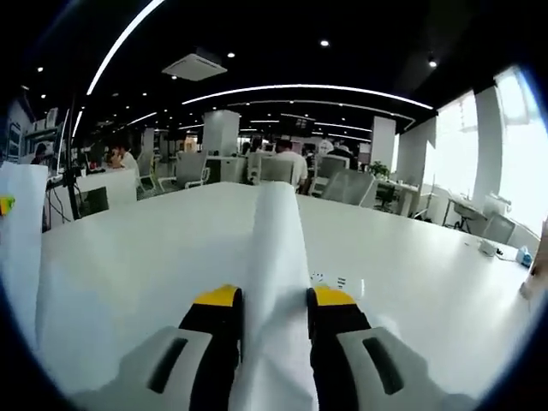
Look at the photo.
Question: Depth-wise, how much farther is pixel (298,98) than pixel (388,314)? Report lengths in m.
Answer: 4.5 meters

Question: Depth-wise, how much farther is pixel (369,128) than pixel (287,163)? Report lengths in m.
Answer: 2.9 meters

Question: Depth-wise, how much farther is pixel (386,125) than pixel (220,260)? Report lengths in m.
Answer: 4.0 meters

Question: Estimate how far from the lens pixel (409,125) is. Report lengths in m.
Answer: 4.1 meters

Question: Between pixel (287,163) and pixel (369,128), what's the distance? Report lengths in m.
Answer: 4.6 meters

